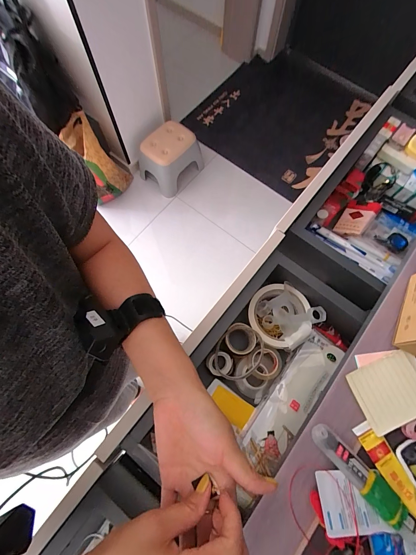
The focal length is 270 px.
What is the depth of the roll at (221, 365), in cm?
45.0
